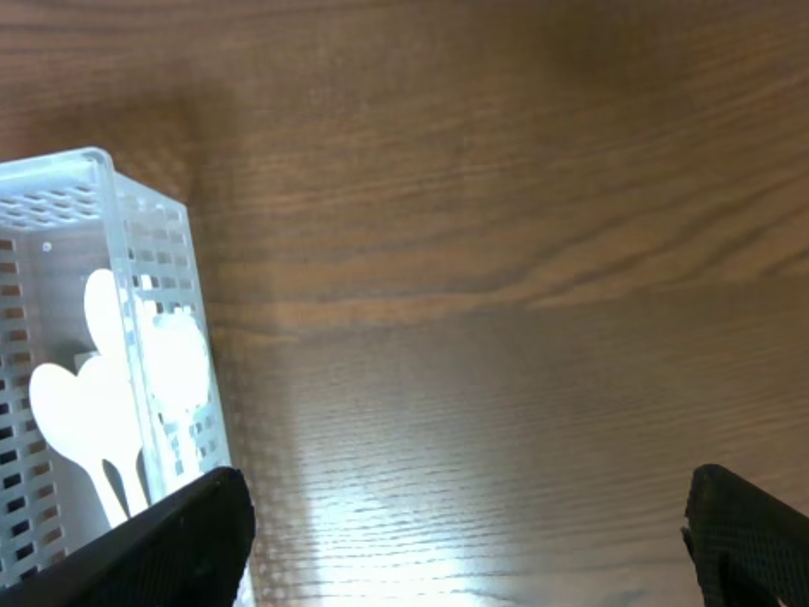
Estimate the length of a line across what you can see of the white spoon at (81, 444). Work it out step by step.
Real size ~ 2.8 cm
Edge pixels: (62, 454), (103, 433)
Apparent size = sqrt((103 - 62)**2 + (454 - 433)**2) = 46 px
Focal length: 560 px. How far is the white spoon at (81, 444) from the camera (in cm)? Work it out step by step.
Distance from the camera = focal length * real size / apparent size = 560 * 2.8 / 46 = 34.1 cm
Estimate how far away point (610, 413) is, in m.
0.338
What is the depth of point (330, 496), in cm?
34.3
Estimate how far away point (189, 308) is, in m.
0.321
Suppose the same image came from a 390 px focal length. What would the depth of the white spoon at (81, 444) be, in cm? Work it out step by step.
Distance from the camera = focal length * real size / apparent size = 390 * 2.8 / 46 = 23.7 cm
